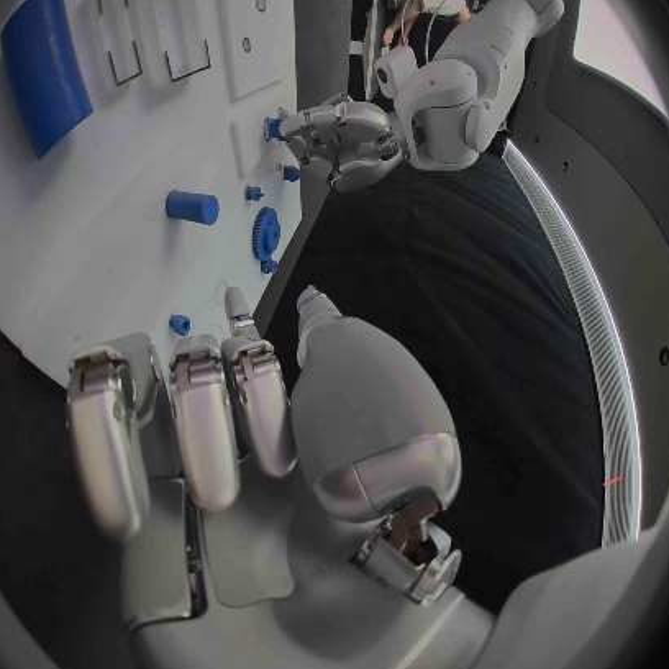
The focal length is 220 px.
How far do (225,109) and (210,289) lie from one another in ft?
0.47

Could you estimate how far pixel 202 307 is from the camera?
0.20 metres

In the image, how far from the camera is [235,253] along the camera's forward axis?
0.769ft

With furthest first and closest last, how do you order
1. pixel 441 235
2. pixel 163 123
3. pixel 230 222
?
pixel 441 235
pixel 230 222
pixel 163 123

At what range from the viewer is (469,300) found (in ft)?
2.93

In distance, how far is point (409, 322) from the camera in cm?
80.3

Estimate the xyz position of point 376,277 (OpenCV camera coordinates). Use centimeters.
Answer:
(17.0, -18.0, 87.3)

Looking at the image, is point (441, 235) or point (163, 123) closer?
point (163, 123)

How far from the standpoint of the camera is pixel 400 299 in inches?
33.25

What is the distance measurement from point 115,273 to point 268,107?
8.85 inches

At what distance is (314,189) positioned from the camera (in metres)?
0.47

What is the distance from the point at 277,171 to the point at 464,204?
153.8 centimetres

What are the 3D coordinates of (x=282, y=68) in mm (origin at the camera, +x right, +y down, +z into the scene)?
(-58, -271, 193)

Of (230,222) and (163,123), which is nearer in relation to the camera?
(163,123)

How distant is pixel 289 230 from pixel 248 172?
0.593ft

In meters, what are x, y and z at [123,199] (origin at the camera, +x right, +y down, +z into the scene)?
(-0.121, -0.061, 0.080)

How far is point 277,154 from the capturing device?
26.4cm

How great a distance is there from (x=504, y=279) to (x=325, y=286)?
99.2 cm

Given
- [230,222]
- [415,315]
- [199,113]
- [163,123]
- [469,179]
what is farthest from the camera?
[469,179]

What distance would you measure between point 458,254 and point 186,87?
3.963 ft

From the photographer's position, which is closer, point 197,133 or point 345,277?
point 197,133

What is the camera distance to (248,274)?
0.28 metres

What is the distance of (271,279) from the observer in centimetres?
37.0
